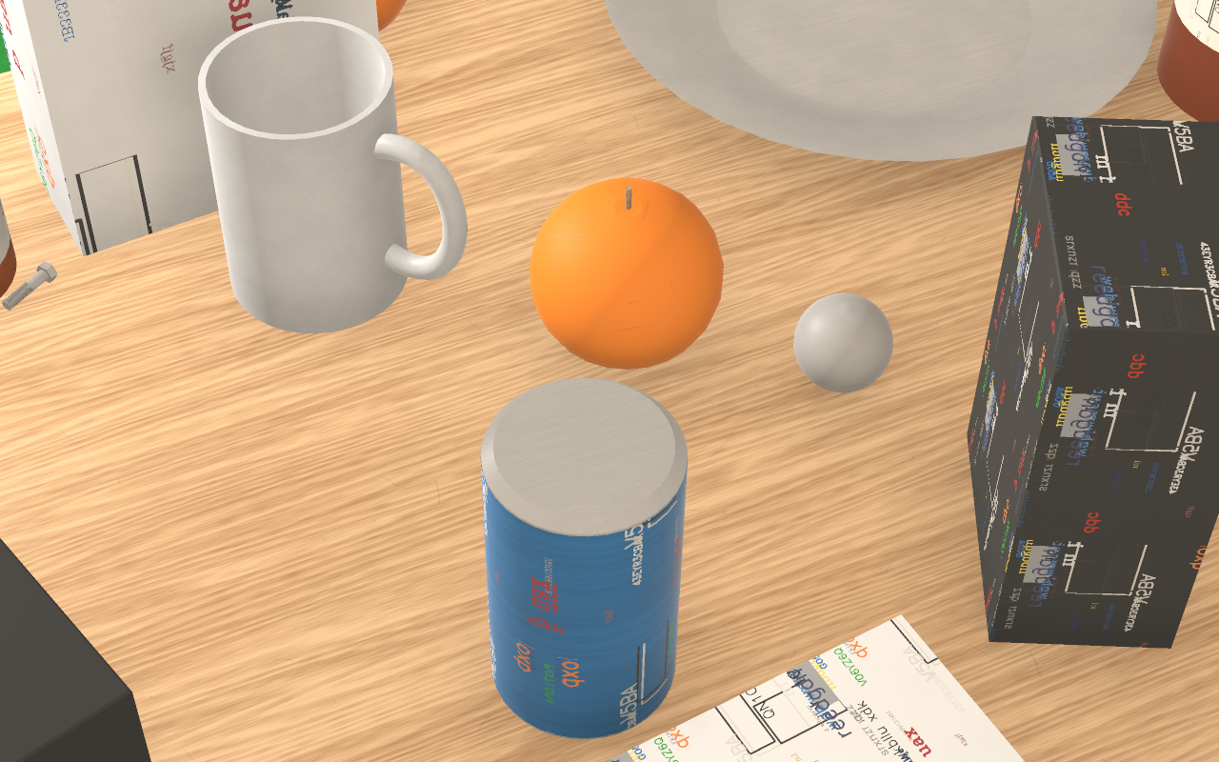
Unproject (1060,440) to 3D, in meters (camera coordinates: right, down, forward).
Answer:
(0.147, 0.019, 0.682)

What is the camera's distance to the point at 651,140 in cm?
95.3

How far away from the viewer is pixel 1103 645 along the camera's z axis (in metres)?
0.763

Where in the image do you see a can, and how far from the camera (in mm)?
[584, 554], 653 mm

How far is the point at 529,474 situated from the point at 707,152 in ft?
1.072

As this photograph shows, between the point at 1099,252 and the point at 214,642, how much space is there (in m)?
0.342

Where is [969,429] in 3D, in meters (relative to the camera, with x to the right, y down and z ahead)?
(0.142, 0.019, 0.827)

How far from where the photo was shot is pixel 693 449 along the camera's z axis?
82.7 centimetres

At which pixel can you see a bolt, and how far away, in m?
(30, 285), 0.877 m

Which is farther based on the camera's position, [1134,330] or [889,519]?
[889,519]

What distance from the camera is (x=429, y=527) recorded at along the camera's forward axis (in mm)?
798

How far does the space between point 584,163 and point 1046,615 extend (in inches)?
12.30

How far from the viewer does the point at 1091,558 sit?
28.59 inches

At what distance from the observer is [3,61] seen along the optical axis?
4.147 feet

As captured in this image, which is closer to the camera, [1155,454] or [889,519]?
[1155,454]

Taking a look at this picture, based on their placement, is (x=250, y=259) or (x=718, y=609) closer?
(x=718, y=609)

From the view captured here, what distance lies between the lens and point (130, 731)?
2.114ft

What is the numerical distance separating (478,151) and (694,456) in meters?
0.203

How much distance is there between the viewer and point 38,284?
0.879 metres
